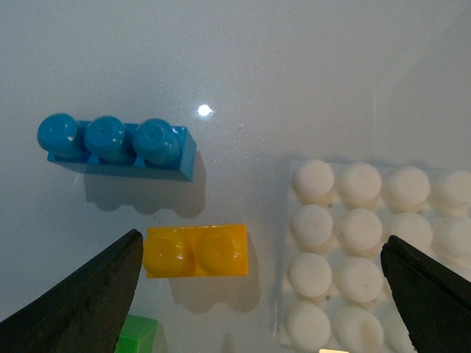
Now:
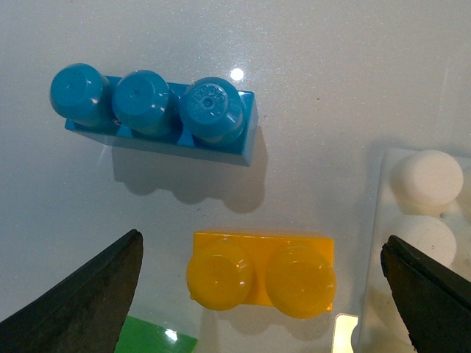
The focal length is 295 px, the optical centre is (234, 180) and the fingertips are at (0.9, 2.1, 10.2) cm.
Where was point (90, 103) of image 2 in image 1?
[68, 140]
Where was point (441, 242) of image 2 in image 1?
[322, 220]
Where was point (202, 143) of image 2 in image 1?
[151, 164]
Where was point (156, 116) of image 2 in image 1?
[116, 147]
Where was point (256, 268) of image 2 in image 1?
[192, 249]
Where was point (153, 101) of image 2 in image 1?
[113, 136]
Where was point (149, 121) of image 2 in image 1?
[111, 151]
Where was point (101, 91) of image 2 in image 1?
[75, 132]
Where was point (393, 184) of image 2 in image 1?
[293, 186]
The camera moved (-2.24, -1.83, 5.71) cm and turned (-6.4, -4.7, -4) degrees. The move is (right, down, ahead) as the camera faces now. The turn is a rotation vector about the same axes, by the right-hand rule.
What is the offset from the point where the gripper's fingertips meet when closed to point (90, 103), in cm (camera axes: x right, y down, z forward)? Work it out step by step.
Same point in image 1: (68, 140)
Lens distortion: small
Without the rotation = (68, 140) rotated by (6.4, 4.7, 4) degrees = (99, 98)
Parallax in x = 99 - 90 = 9 px, too small to triangulate
Estimated depth ≈ 13.1 cm
Right of the camera = (x - centre x) · depth / focal length = (90 - 234) · 13.1 / 295 = -6.4 cm
Down from the camera = (y - centre y) · depth / focal length = (103 - 180) · 13.1 / 295 = -3.4 cm
Offset = (right, down, depth) - fingertips = (-6.4, -3.4, 13.1) - (0.9, 2.1, 10.2) = (-7.3, -5.5, 2.9) cm
Between the fingers? no
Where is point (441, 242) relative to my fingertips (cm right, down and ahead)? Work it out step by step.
Same point in image 1: (322, 220)
Lens distortion: small
Without the rotation = (322, 220) rotated by (6.4, 4.7, 4) degrees = (346, 194)
Parallax in x = 346 - 441 = -95 px
Pixels from centre = 346 - 234 = 112 px
Depth = (focal length · move right - pixels from centre · move ahead) / parallax = (295 · (-2.24) - 112 · 5.71) / (-95) = (-660.8 - 639.52) / (-95) = -1300.32 / (-95) = 13.7 cm
Right of the camera ≈ 9.8 cm
Down from the camera ≈ 2.9 cm
Offset = (right, down, depth) - fingertips = (9.8, 2.9, 13.7) - (0.9, 2.1, 10.2) = (8.9, 0.8, 3.5) cm
Between the fingers? no
